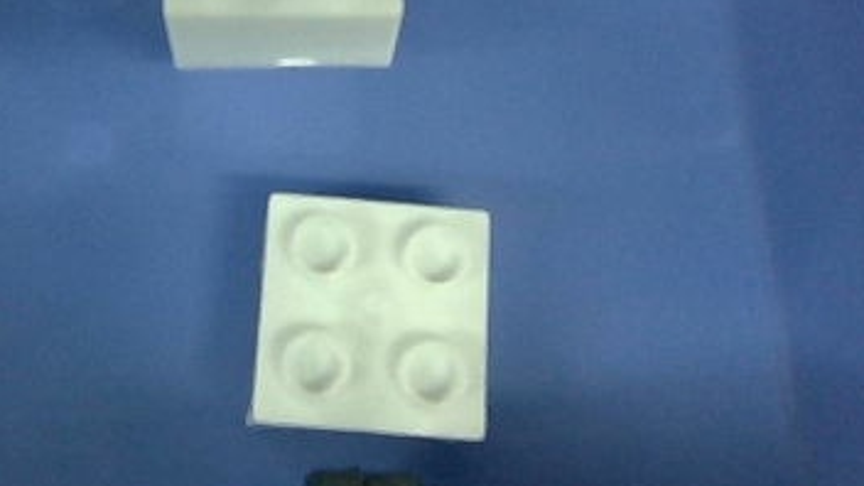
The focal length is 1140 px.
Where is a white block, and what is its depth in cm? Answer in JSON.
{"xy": [374, 288], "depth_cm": 15.7}
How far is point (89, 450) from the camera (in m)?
0.167
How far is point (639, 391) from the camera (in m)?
0.175
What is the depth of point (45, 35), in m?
0.185
